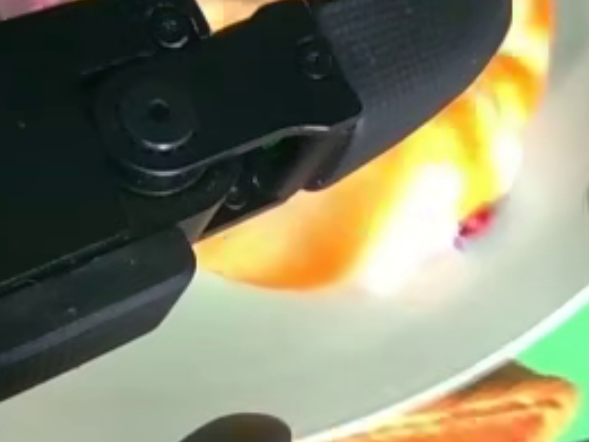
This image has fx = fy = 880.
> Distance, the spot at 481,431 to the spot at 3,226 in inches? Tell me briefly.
My estimate is 13.7 inches.
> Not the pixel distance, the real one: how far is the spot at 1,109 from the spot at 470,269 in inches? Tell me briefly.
8.4 inches
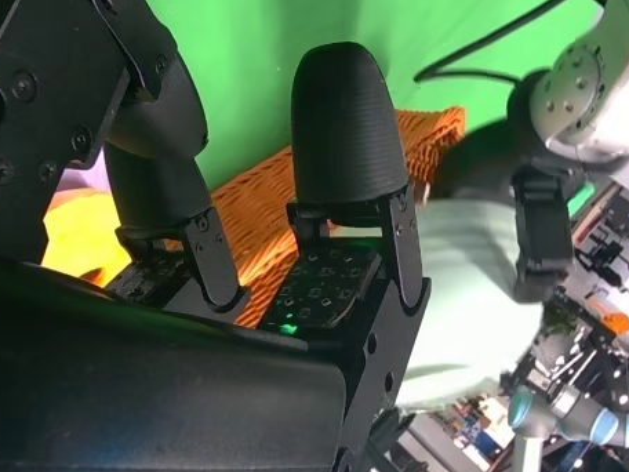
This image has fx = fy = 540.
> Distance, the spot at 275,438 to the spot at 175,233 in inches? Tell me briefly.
My estimate is 2.7 inches.
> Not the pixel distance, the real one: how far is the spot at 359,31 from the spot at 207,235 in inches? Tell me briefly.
12.7 inches
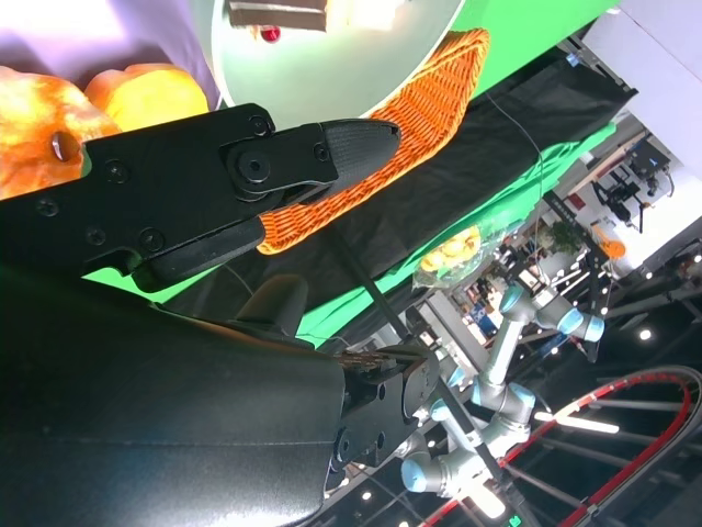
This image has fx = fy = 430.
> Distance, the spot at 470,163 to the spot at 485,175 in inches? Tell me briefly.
My estimate is 1.9 inches.
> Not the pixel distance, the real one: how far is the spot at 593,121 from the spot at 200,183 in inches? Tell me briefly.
47.2 inches
